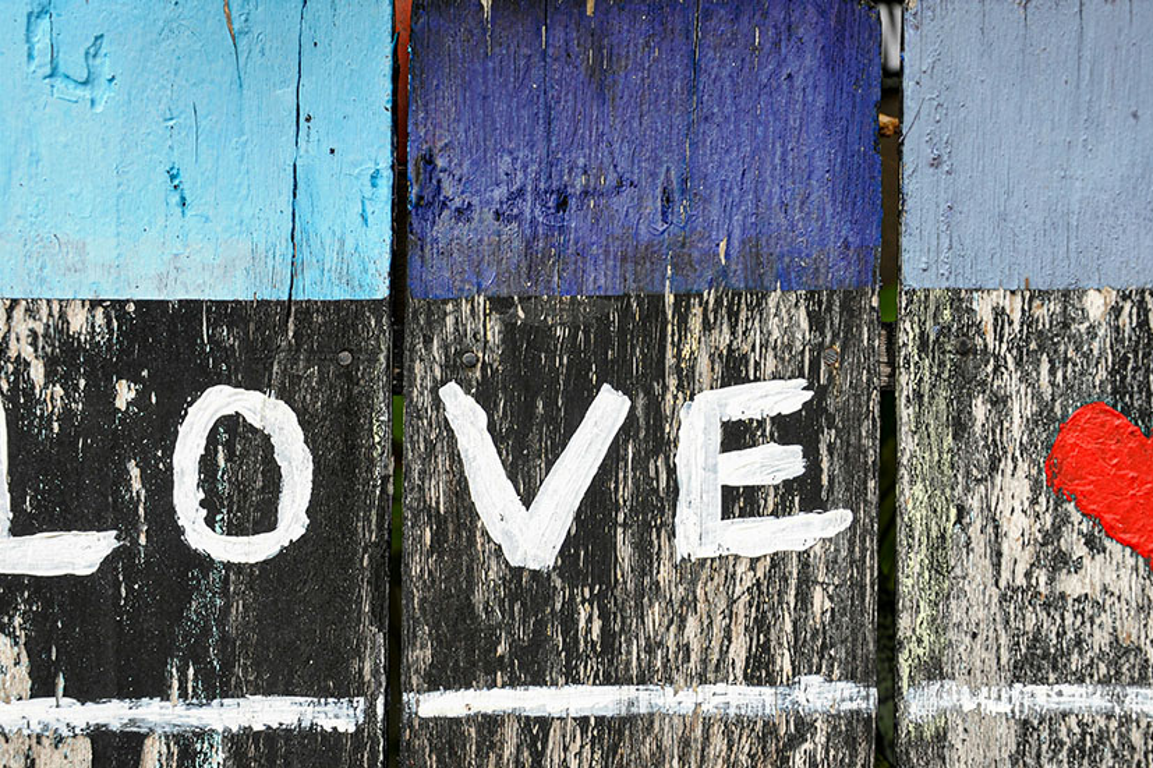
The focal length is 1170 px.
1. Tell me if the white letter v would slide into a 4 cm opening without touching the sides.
No.
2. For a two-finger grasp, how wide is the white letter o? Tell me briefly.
Approximately 4.1 cm.
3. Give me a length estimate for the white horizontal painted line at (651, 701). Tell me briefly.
Roughly 14.1 cm.
